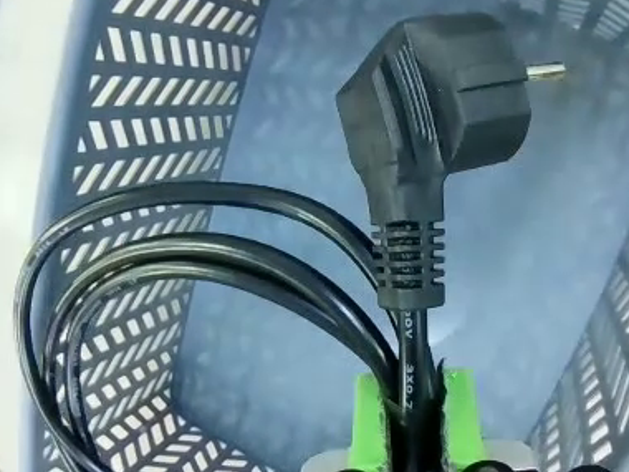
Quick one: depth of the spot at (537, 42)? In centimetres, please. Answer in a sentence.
It's roughly 24.7 cm from the lens.
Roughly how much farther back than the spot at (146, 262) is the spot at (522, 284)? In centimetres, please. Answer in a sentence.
The spot at (522, 284) is 12.3 cm farther back.
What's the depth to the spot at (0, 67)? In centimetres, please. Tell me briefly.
154.8 cm.
